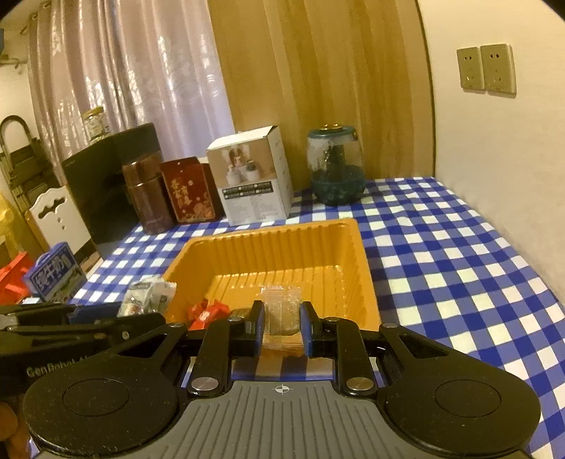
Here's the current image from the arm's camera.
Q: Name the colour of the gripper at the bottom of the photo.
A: Black
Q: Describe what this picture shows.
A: A black gripper is held over a table with a checked cloth, where an open wooden box holds a few small items and jars, boxes and other containers stand behind it.
Q: Camera-to-point at (206, 311) range, in cm?
A: 32.6cm
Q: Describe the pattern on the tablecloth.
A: Blue and white checks
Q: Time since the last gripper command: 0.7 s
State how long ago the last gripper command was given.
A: The last gripper command was given 0.7 s ago.
Q: How much distance separates the camera from the surface at (376, 178), in cm?
A: 65.5cm
Q: What is the distance between the camera and the surface at (488, 184), in cm?
A: 38.9cm
